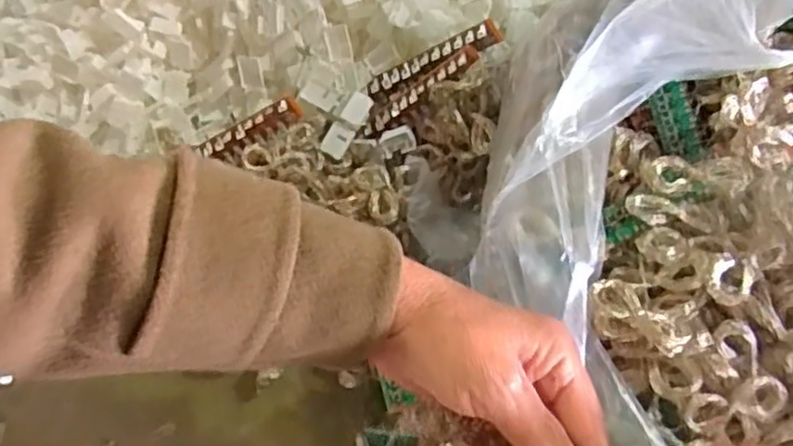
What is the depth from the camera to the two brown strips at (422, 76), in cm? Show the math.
Edges: (372, 105), (502, 39)
Physical size parallel to the image plane ≈ 11.1 cm
Size in pixels = sqrt((502 - 372)^2 + (105 - 39)^2) = 146 px
Focal length ≈ 710 px
Distance = focal length * physical size / size in pixels = 710 * 11.1 / 146 = 54.0 cm
